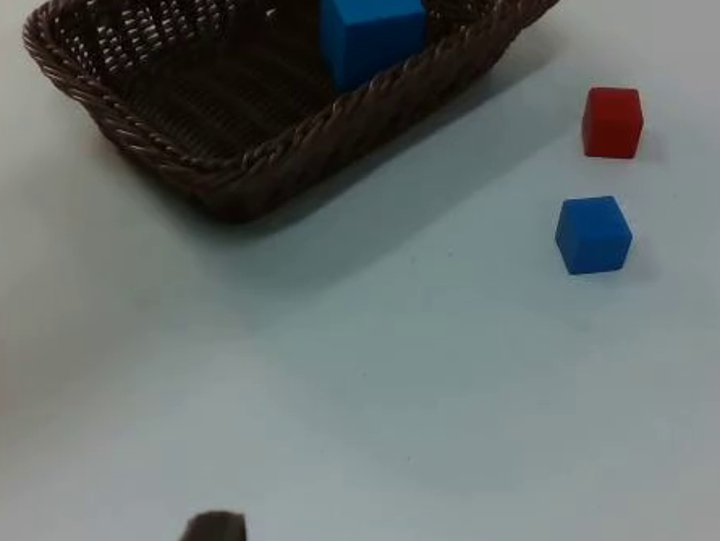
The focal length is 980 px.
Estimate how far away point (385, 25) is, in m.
0.575
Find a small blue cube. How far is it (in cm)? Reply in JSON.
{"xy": [592, 234], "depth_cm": 51.1}
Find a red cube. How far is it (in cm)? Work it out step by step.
Pixel: (614, 122)
Edges: (610, 158), (615, 87)
Apparent size = √((615 − 610)² + (158 − 87)²) = 71 px
Real size ≈ 4.1 cm
Distance = focal length × real size / apparent size = 980 × 4.1 / 71 = 56.6 cm
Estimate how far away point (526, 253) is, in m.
0.540
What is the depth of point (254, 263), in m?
0.536
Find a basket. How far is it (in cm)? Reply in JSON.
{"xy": [178, 91], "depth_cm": 61.8}
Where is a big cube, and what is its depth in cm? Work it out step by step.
Pixel: (372, 23)
Edges: (321, 38), (422, 4)
Apparent size = √((422 − 321)² + (38 − 4)²) = 107 px
Real size ≈ 6.8 cm
Distance = focal length × real size / apparent size = 980 × 6.8 / 107 = 62.3 cm
